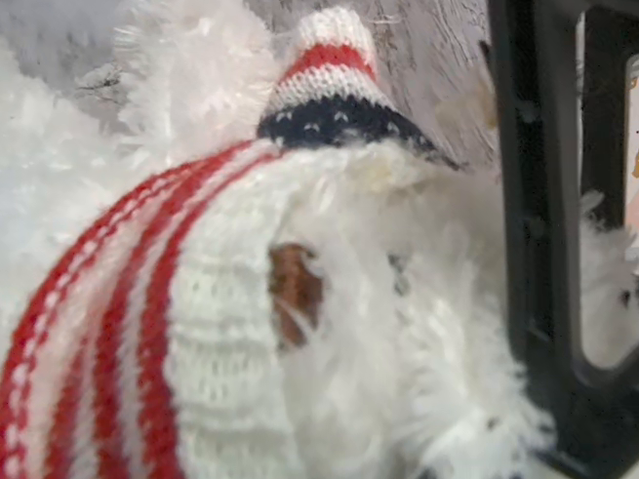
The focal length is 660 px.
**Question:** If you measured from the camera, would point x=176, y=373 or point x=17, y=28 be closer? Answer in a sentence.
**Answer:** Between point x=17, y=28 and point x=176, y=373, the nearer to the camera turns out to be point x=176, y=373.

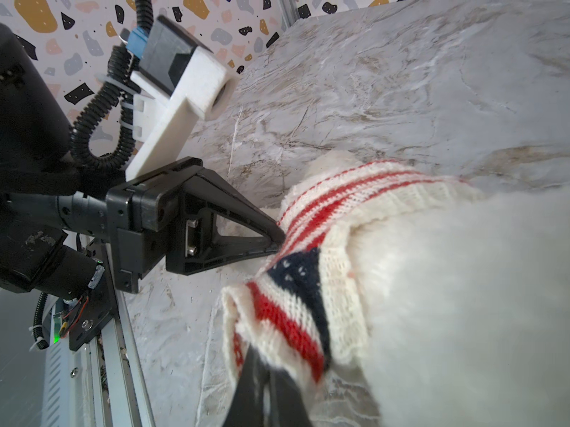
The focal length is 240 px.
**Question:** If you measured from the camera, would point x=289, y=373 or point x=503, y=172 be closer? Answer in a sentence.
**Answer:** Between point x=503, y=172 and point x=289, y=373, the nearer to the camera turns out to be point x=289, y=373.

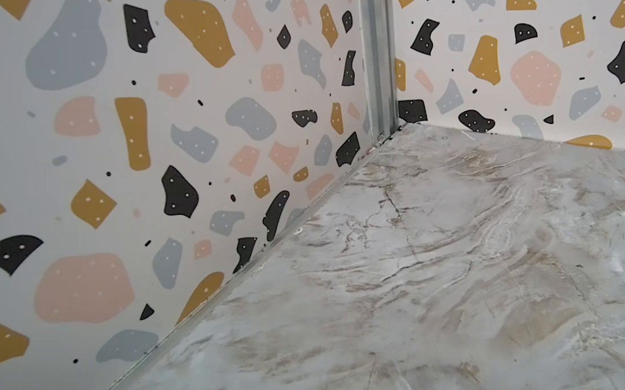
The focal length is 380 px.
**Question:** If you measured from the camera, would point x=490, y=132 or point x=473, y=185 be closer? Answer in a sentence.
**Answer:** Between point x=473, y=185 and point x=490, y=132, the nearer to the camera turns out to be point x=473, y=185.

